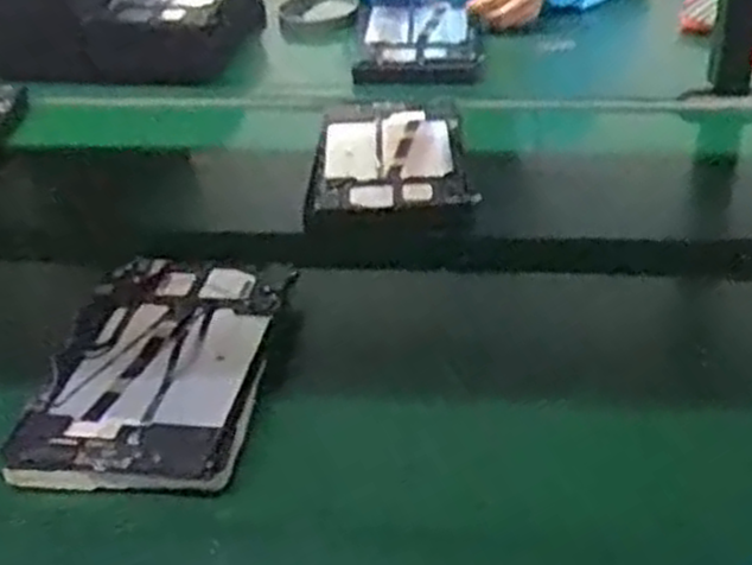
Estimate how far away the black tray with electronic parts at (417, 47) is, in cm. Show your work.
Endpoints: (353, 65), (482, 64)
Actual size ~ 17.1 cm
Size in pixels = sqrt((482 - 353)**2 + (65 - 64)**2) = 129 px
Focal length ~ 940 px
Distance from the camera = focal length * actual size / size in pixels = 940 * 17.1 / 129 = 124.6 cm
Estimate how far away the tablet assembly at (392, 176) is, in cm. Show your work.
Endpoints: (306, 195), (482, 195)
Actual size ~ 18.7 cm
Size in pixels = 482 - 306 = 176 px
Distance from the camera = focal length * actual size / size in pixels = 940 * 18.7 / 176 = 99.9 cm
